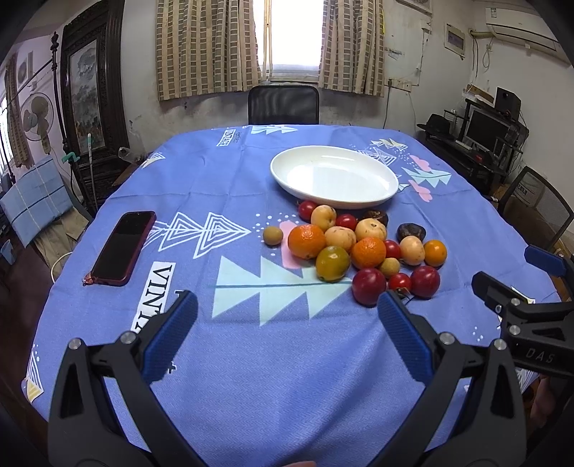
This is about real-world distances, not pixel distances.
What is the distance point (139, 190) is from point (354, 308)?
0.460m

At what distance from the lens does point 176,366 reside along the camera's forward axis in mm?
162

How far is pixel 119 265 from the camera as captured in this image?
9.67 inches

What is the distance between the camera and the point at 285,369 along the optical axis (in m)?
0.172

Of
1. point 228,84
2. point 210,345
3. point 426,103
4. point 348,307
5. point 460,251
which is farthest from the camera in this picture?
point 426,103

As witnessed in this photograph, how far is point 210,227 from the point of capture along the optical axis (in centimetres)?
32.2

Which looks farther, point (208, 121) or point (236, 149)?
point (208, 121)

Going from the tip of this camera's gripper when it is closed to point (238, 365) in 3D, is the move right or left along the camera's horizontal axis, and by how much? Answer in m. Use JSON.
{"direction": "left", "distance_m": 0.045}

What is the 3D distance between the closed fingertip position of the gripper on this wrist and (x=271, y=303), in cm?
10.5

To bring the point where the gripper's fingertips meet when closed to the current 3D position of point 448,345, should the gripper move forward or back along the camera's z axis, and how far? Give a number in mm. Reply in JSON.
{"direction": "back", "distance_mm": 76}

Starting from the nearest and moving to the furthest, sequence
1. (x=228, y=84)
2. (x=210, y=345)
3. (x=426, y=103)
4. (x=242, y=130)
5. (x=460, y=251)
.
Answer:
(x=210, y=345) < (x=460, y=251) < (x=242, y=130) < (x=228, y=84) < (x=426, y=103)

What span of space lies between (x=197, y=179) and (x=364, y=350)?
0.428 metres

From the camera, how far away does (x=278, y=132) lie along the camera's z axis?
2.225ft

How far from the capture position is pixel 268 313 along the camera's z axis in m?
0.216

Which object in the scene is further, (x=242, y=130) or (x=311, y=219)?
(x=242, y=130)

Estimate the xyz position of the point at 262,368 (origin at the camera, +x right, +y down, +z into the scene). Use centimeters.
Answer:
(-2.3, 12.8, 17.1)

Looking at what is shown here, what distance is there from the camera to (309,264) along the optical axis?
0.274 meters

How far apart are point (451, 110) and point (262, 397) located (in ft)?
6.986

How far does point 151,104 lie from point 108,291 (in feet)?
5.124

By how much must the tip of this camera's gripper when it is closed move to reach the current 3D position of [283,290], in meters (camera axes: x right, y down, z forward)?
(-0.003, 0.034, 0.107)

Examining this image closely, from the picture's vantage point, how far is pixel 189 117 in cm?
131.2

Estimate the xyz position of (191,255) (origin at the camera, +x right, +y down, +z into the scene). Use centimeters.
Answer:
(-12.7, 3.7, 27.3)

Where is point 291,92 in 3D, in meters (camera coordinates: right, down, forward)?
(0.026, -0.810, 1.134)

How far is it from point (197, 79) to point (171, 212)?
1272mm

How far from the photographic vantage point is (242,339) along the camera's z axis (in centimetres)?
19.3

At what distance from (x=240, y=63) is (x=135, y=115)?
88.1 centimetres
